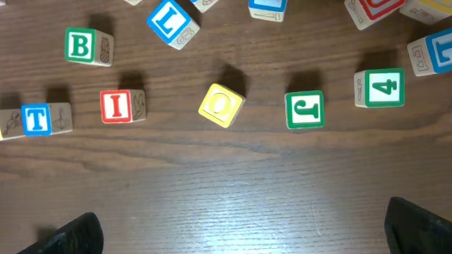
gripper-frame up/down to the green cube at <89, 44>	up 1.4 inches
lateral correction for the green cube at <89, 44>	left 5.2 inches
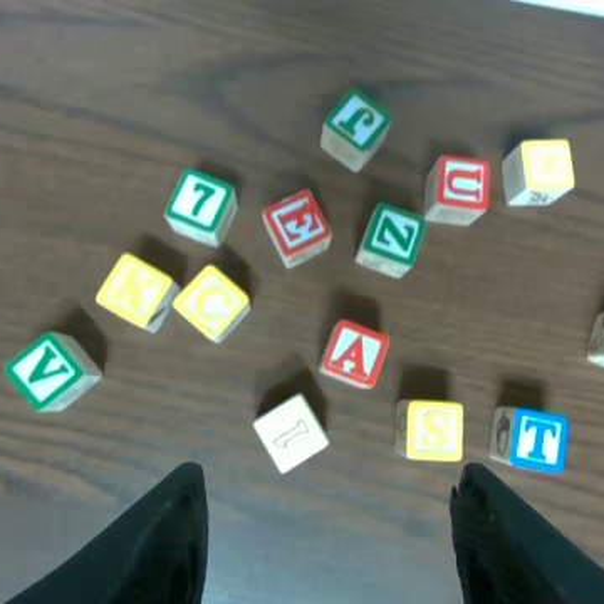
lateral correction for the yellow-faced cube at <212, 302>	left 2.4 inches
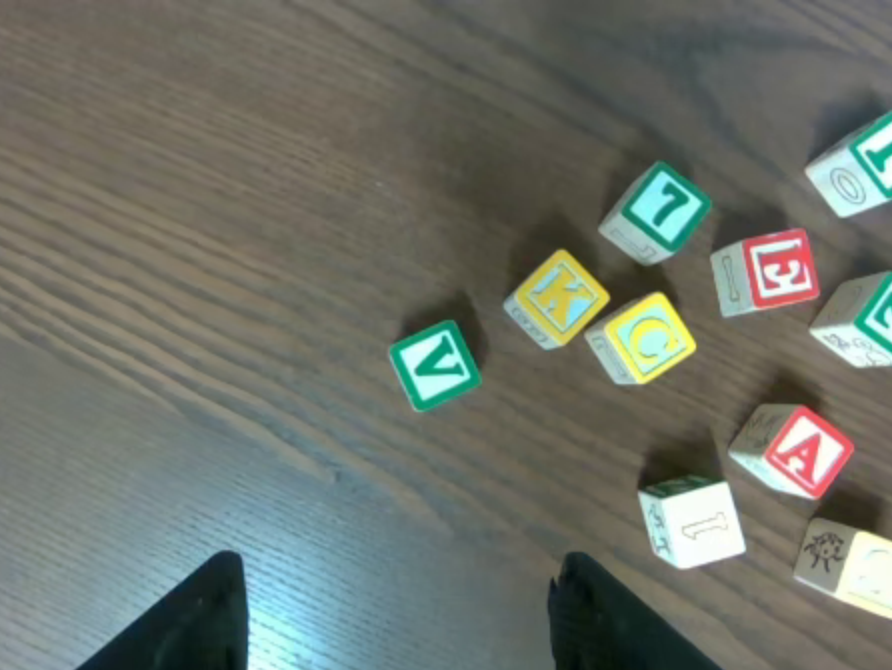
lateral correction for the green-faced cube at <877, 323>	right 8.0 inches
